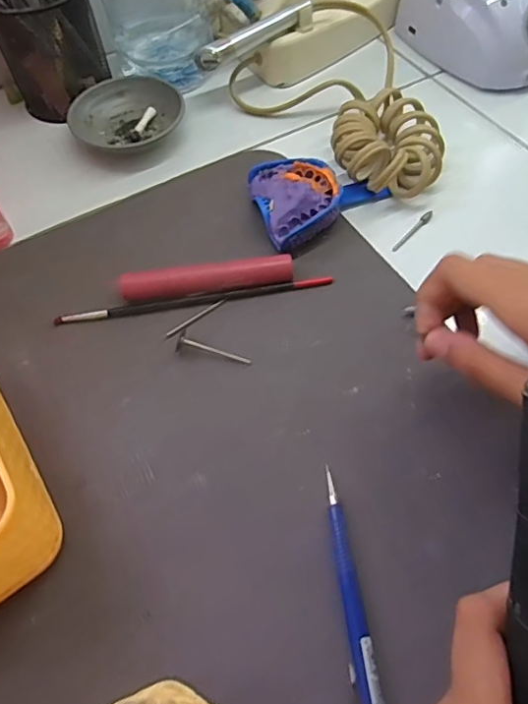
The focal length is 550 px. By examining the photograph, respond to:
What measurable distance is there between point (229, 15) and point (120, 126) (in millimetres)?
151

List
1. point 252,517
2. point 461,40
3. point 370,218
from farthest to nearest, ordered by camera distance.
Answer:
1. point 461,40
2. point 370,218
3. point 252,517

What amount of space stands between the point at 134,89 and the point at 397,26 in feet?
0.86

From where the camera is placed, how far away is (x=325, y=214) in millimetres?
354

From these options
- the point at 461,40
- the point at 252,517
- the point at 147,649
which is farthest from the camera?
the point at 461,40

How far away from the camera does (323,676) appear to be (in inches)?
9.79

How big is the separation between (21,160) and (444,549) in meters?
0.40

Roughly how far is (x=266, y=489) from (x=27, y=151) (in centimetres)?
33.1

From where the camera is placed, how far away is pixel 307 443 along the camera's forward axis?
0.972ft

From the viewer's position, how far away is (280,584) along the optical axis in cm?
26.8

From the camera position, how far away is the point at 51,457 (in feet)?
0.98

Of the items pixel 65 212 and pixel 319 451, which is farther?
pixel 65 212

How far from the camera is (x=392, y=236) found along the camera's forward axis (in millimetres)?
367

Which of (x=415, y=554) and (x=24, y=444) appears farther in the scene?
(x=24, y=444)

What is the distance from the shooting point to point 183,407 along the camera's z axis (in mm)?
314

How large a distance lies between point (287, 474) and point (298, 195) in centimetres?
18.0

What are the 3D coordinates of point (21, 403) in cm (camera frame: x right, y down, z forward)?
(-13.4, 2.6, 31.6)

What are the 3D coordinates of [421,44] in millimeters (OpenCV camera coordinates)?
(146, -285, 468)

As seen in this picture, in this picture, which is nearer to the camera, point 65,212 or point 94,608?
point 94,608

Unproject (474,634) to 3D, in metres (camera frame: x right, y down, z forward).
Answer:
(0.070, 0.091, 0.192)

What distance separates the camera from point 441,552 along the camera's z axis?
0.864 feet

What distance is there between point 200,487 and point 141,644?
0.07 m

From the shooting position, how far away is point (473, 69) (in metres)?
0.44
